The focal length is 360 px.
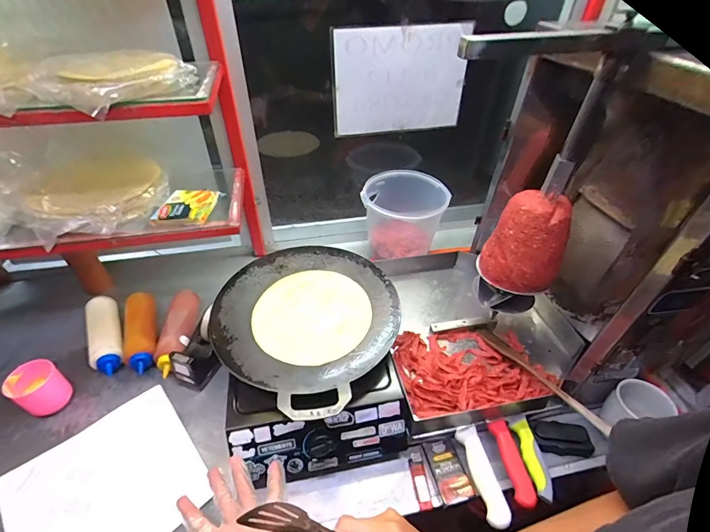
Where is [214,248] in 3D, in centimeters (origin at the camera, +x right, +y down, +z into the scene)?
(-38.6, -4.9, 98.1)

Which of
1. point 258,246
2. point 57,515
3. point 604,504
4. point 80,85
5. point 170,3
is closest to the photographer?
point 604,504

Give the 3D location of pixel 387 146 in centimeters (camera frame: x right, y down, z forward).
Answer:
(9.6, -35.1, 104.6)

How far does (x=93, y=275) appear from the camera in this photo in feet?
2.840

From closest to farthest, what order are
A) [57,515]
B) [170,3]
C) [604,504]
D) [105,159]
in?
[604,504] < [57,515] < [170,3] < [105,159]

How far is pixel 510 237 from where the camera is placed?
581mm

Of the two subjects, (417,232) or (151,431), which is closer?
(151,431)

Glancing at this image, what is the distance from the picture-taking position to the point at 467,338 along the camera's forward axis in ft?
2.396

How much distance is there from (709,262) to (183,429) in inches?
31.53

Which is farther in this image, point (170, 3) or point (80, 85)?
point (170, 3)

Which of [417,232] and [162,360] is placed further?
[417,232]

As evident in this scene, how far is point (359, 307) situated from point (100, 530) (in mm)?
509

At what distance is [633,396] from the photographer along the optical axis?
1.974 ft

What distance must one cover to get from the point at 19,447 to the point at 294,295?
53.1cm

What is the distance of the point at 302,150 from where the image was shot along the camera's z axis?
113.7 cm

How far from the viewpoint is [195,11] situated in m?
0.639

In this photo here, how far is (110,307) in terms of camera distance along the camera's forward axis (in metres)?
0.781

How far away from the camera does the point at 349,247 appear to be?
102.4cm

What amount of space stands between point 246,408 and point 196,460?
6.15 inches

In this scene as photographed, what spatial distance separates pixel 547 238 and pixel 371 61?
0.508 metres

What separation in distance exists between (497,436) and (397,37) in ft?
2.560

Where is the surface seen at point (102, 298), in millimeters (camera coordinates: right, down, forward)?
(-559, 73, 789)

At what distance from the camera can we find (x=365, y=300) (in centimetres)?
66.8
